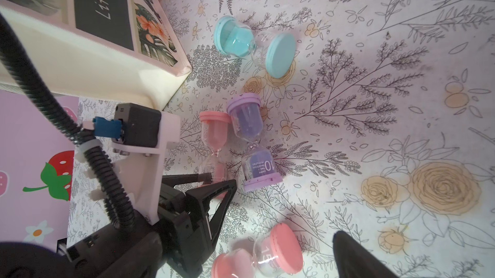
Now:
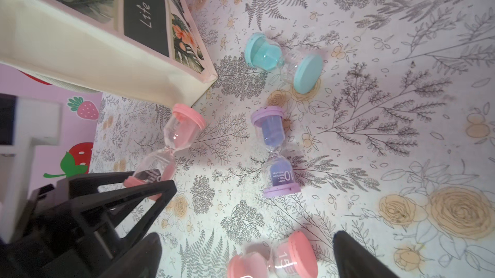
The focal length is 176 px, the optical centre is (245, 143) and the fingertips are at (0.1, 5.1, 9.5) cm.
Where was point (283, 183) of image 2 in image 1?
[264, 174]
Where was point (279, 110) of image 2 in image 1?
[255, 97]
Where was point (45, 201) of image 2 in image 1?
out of view
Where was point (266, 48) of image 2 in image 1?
[236, 32]
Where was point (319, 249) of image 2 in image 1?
[304, 239]
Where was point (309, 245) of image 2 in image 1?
[293, 236]
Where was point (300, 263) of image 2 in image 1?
[281, 256]
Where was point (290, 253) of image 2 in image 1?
[272, 247]
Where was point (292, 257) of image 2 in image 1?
[274, 251]
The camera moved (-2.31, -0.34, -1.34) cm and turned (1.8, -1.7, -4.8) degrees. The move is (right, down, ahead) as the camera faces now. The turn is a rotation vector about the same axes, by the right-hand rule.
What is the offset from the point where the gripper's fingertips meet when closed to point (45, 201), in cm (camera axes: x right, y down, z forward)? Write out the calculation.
Same point in image 1: out of view, so can't triangulate
Depth by eye ≈ 12.7 cm
Right of the camera ≈ -14.5 cm
Down from the camera ≈ 3.9 cm
From the fingertips = (right, down, depth) − fingertips = (-14.5, 3.9, 12.7) − (0.1, 5.1, 9.5) = (-14.6, -1.2, 3.2) cm
If I closed now, would that point be between the fingertips? no
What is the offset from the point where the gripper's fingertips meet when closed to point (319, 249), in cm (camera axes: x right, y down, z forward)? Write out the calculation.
Same point in image 1: (304, 239)
Lens distortion: small
Corrected for the turn = (304, 239) rotated by (-1.8, 1.7, 4.8) degrees = (302, 252)
Shift in x = 302 − 319 = -17 px
Pixels from centre = 302 − 245 = 57 px
Depth = (focal length × move right − pixels from centre × move ahead) / shift = (176 × (-2.31) − 57 × (-1.34)) / (-17) = (-406.56 − (-76.38)) / (-17) = -330.18 / (-17) = 19.4 cm
Right of the camera ≈ 8.2 cm
Down from the camera ≈ 10.8 cm
From the fingertips = (right, down, depth) − fingertips = (8.2, 10.8, 19.4) − (0.1, 5.1, 9.5) = (8.1, 5.7, 9.9) cm
If I closed now, would that point be between the fingertips? no
